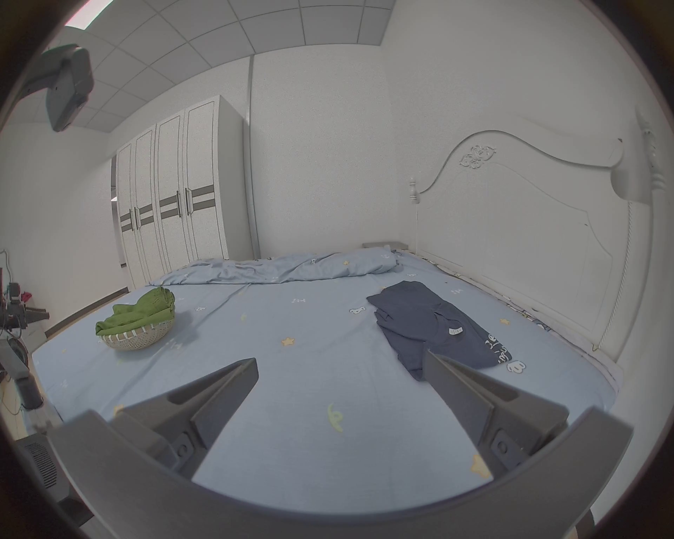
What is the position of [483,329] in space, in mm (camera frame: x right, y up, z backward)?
(370, -149, -367)

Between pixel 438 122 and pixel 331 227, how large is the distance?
1.324m

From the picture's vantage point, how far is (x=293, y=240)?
1.896 metres

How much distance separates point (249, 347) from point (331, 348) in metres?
0.206

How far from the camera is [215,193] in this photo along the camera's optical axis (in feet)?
4.131

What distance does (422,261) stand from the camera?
102.3 centimetres

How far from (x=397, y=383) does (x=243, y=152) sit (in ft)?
7.333

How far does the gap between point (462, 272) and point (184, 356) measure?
111.1cm

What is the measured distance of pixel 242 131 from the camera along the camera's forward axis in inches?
59.62

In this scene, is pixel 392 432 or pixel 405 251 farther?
pixel 405 251

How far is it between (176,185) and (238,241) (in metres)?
0.811

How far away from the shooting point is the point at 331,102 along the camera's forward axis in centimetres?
148.1

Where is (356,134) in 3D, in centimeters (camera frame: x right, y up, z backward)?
(21.5, 139.9, -159.8)

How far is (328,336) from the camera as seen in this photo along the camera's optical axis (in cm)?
44.3

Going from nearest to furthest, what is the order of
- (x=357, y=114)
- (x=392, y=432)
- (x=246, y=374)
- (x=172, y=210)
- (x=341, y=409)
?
(x=246, y=374), (x=392, y=432), (x=341, y=409), (x=172, y=210), (x=357, y=114)

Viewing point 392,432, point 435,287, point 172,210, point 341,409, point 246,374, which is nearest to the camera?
point 246,374

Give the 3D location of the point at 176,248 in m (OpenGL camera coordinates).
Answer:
(-1.515, 0.206, -1.371)

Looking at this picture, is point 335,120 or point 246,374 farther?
point 335,120

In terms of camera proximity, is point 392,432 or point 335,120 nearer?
point 392,432

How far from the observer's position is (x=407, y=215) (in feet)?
4.963

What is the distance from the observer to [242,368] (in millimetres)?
72

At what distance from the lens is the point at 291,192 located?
1755 mm

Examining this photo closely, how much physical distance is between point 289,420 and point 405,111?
1.922 metres
